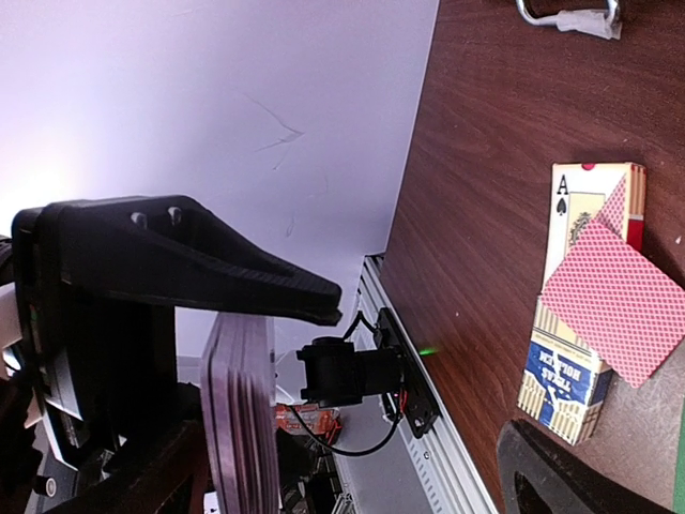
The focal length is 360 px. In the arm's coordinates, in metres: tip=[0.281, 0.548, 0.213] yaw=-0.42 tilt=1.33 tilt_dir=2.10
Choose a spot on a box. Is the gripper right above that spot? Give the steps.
Box: pixel (567, 379)
Going straight down, the gripper lands at: (670, 362)
Error right in the image ~ -0.070 m
Error up in the image ~ -0.009 m
Image right, in the arm's axes = (cos(yaw), sin(yaw)) = (cos(-0.42), sin(-0.42)) = (0.913, -0.408)
Image up, in the arm's axes = (-sin(yaw), cos(yaw)) = (0.408, 0.913)
Move = error right * image right + error up * image up = -0.070 * (0.913, -0.408) + (-0.009) * (0.408, 0.913) = (-0.068, 0.020) m
Goal = tip + move = (0.281, 0.548) + (-0.068, 0.020) = (0.213, 0.568) m
Distance to move = sqrt((-0.068)**2 + 0.020**2) = 0.071 m
Lined up (within 0.02 m)? 0.071 >= 0.02, so no
